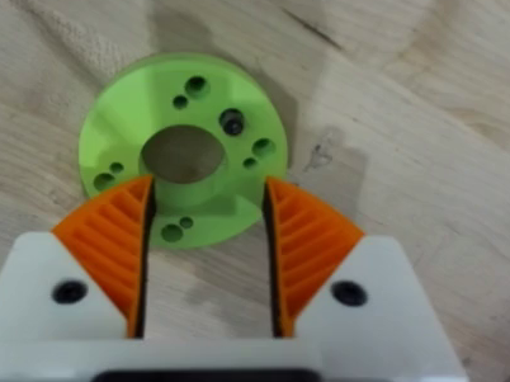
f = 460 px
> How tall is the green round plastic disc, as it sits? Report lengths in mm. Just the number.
27
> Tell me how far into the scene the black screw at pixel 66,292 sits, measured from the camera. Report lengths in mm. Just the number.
97
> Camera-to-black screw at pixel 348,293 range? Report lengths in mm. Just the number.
97
